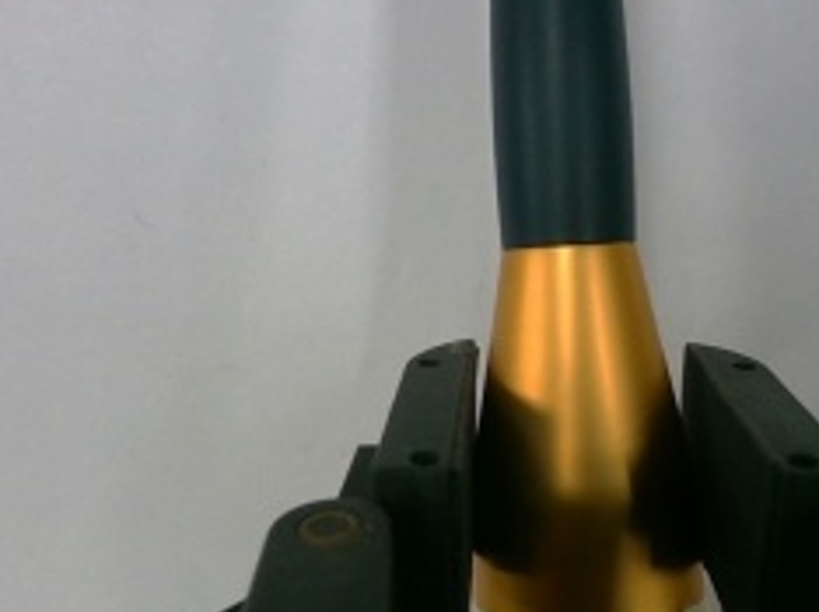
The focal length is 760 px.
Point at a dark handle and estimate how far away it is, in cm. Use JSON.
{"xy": [565, 92], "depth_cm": 8.1}
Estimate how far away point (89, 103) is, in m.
0.125
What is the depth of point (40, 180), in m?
0.129
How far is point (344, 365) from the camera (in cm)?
13.2
